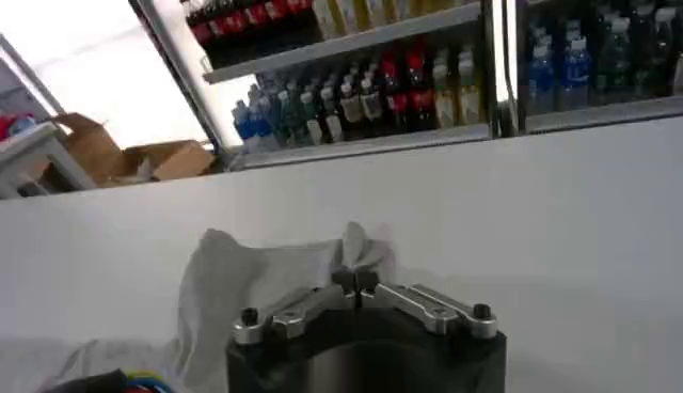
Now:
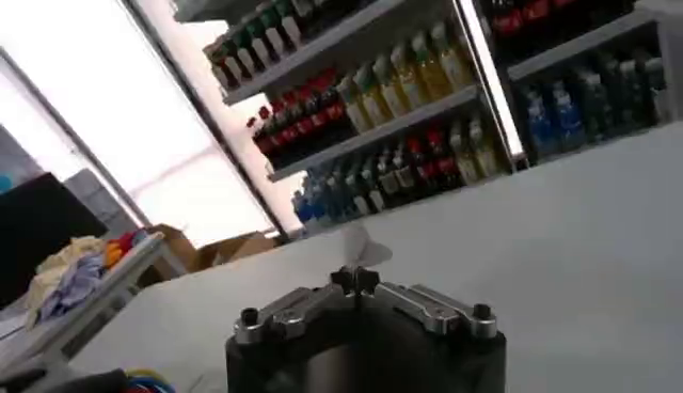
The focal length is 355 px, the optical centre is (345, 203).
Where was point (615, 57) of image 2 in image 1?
[651, 1]
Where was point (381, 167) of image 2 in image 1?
[345, 88]
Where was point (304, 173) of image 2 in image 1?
[252, 79]
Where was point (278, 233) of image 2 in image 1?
[213, 146]
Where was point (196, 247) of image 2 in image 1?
[122, 147]
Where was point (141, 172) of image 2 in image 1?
[46, 42]
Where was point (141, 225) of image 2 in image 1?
[52, 111]
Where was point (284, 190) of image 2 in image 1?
[223, 96]
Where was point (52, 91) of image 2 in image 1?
out of view
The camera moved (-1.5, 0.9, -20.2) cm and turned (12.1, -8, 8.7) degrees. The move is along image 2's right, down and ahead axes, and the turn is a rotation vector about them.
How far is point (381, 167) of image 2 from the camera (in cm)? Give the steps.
Same point in image 1: (345, 88)
Lens distortion: small
Without the rotation = (345, 88) rotated by (-12.1, 8, -8.7) degrees = (383, 164)
Shift in y = 164 − 167 = -3 px, too small to triangulate
Depth by eye ≈ 134.0 cm
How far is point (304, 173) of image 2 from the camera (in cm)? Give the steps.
Same point in image 1: (252, 79)
Lens distortion: small
Without the rotation = (252, 79) rotated by (-12.1, 8, -8.7) degrees = (296, 171)
Shift in x = 296 − 304 = -8 px, too small to triangulate
Depth by eye ≈ 224.3 cm
